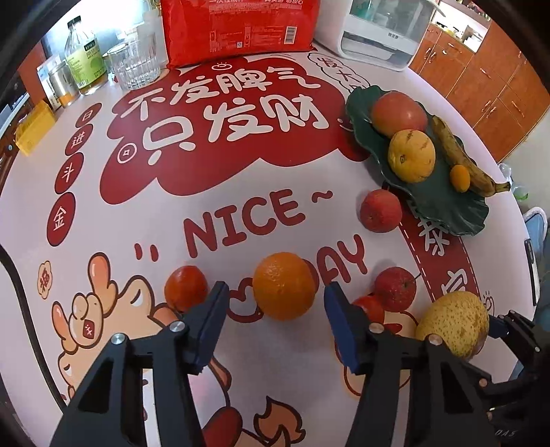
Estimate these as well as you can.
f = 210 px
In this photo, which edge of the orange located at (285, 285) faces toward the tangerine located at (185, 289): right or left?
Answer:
Left
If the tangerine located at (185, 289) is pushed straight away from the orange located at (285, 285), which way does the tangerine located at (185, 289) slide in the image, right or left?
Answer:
Left
